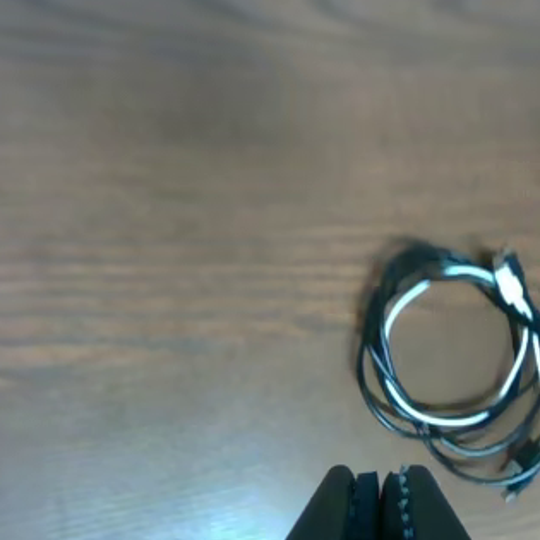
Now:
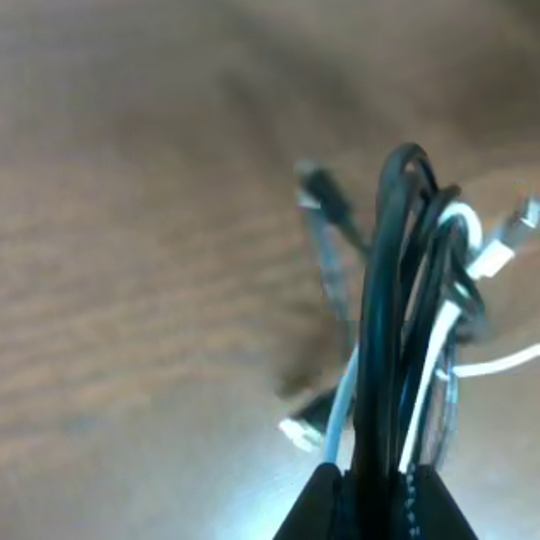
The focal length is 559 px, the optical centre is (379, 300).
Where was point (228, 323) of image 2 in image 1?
[313, 298]
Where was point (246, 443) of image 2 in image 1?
[307, 392]
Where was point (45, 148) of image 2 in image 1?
[207, 135]
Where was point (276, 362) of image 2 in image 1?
[342, 336]
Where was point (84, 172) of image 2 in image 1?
[232, 160]
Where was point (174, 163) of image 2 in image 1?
[297, 171]
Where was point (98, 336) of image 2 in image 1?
[216, 285]
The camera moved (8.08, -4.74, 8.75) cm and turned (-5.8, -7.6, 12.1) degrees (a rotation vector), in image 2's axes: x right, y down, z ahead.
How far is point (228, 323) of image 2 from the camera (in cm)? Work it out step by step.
Match in image 1: (313, 298)
Lens distortion: small
With the camera's turn undone = (313, 298) rotated by (5.8, 7.6, -12.1) degrees = (382, 248)
Disparity in x = 382 - 228 = 154 px
Pixels from centre = 382 - 379 = 3 px
Depth = (focal length * move right - pixels from centre * move ahead) / disparity = (559 * 8.08 - 3 * 8.75) / 154 = (4516.72 - 26.25) / 154 = 4490.47 / 154 = 29.2 cm
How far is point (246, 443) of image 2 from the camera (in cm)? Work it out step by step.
Match in image 1: (307, 392)
Lens distortion: small
With the camera's turn undone = (307, 392) rotated by (5.8, 7.6, -12.1) degrees = (396, 340)
Disparity in x = 396 - 246 = 150 px
Pixels from centre = 396 - 379 = 17 px
Depth = (focal length * move right - pixels from centre * move ahead) / disparity = (559 * 8.08 - 17 * 8.75) / 150 = (4516.72 - 148.75) / 150 = 4367.97 / 150 = 29.1 cm
